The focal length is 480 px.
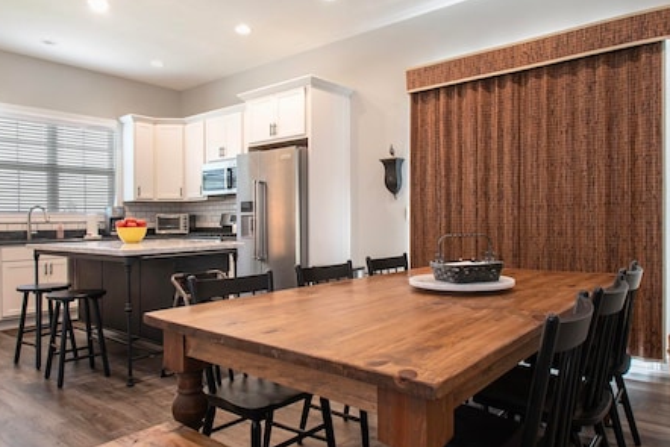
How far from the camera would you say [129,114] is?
663 centimetres

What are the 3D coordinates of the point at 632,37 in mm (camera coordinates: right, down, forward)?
(2012, -1260, 3170)

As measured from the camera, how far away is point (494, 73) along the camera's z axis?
3819 millimetres

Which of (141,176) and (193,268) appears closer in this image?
(193,268)

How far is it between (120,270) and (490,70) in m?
3.52

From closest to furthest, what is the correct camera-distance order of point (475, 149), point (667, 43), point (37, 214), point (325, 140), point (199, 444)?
point (199, 444) < point (667, 43) < point (475, 149) < point (325, 140) < point (37, 214)

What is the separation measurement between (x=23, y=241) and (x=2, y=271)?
379 millimetres

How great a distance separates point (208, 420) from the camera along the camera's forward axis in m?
1.95

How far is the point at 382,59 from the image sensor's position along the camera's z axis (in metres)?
4.71

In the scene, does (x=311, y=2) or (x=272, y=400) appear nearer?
(x=272, y=400)

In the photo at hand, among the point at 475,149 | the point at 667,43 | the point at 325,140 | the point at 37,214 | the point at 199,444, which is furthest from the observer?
the point at 37,214

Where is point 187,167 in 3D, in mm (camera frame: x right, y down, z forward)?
(-2016, -775, 6617)

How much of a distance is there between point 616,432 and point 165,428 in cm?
183

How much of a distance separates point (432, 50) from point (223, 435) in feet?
11.5

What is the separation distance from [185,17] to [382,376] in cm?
452

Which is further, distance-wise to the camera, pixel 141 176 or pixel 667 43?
pixel 141 176

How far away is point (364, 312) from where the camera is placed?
5.44 feet

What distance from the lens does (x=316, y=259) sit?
15.8 ft

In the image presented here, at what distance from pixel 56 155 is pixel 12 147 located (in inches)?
19.1

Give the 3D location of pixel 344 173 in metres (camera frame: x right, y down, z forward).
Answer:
(0.10, -0.52, 4.96)

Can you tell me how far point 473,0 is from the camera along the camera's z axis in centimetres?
405

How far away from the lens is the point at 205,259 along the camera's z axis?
4112 millimetres

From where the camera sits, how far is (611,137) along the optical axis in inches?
132
